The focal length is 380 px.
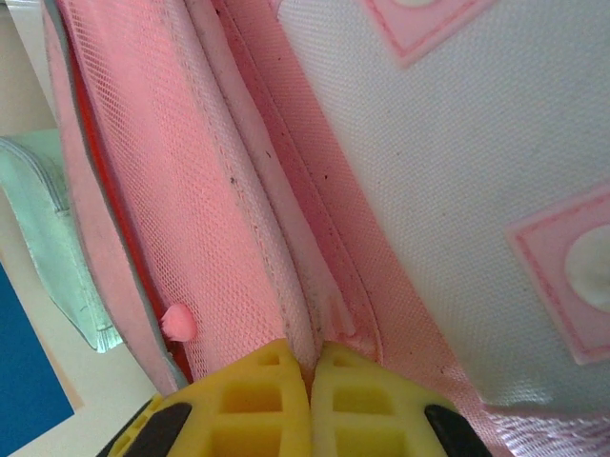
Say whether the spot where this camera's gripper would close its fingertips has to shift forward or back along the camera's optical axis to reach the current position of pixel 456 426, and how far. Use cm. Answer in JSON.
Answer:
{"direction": "back", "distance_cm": 3.6}

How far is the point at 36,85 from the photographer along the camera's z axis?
22.82 inches

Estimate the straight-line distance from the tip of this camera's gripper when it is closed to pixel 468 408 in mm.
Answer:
46

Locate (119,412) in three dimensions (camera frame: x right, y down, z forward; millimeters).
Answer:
(-324, 325, 654)

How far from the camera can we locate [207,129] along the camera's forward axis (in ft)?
0.299

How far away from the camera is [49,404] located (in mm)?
582

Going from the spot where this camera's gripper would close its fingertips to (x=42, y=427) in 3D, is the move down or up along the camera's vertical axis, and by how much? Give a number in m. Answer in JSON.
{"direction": "down", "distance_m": 0.275}

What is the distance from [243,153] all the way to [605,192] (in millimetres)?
71

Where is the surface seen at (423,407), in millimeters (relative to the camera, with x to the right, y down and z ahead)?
(20, 30, 63)

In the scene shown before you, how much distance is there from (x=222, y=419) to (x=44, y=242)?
0.501m

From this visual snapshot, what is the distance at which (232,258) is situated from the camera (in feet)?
0.321

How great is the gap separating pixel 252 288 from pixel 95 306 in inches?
15.82

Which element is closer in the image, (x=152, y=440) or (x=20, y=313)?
(x=152, y=440)

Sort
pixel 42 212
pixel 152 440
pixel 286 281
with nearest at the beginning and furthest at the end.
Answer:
pixel 152 440, pixel 286 281, pixel 42 212

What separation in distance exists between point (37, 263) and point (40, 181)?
247 mm

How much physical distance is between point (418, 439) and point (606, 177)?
52 mm

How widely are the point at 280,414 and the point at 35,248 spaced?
0.586 metres

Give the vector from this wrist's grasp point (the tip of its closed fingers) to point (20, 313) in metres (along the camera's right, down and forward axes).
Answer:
(-0.430, 0.096, 0.468)

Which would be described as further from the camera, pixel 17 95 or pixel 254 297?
pixel 17 95

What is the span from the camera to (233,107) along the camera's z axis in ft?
0.303

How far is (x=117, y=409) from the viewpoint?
65.2 cm

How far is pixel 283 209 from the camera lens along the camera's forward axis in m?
0.090

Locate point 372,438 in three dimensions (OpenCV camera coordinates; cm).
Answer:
(1.1, 3.4, 5.9)

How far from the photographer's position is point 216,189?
9.5cm

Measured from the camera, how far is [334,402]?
70 millimetres

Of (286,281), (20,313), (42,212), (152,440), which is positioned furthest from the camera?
(20,313)

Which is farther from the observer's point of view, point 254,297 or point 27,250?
point 27,250
